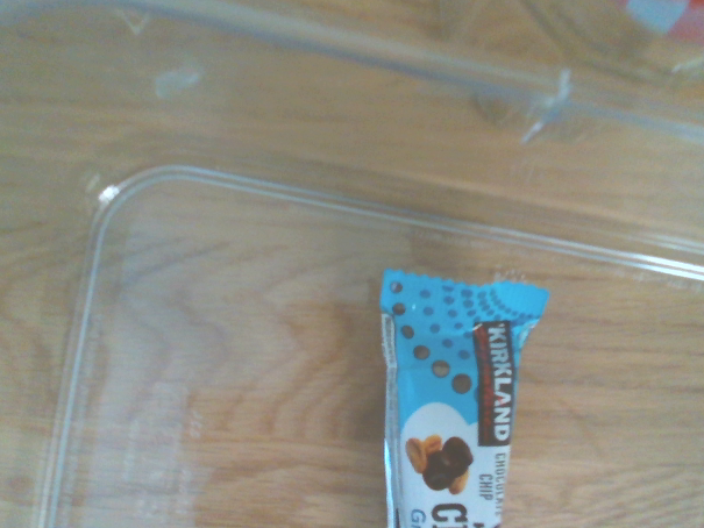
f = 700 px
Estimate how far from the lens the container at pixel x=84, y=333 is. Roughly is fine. 0.19 m
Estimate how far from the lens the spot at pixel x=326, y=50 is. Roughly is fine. 0.20 m
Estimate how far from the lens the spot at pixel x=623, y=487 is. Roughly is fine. 0.20 m
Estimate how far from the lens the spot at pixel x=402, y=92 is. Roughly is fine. 0.20 m
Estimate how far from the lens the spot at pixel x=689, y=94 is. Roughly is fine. 0.20 m
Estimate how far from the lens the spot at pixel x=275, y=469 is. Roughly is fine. 0.20 m
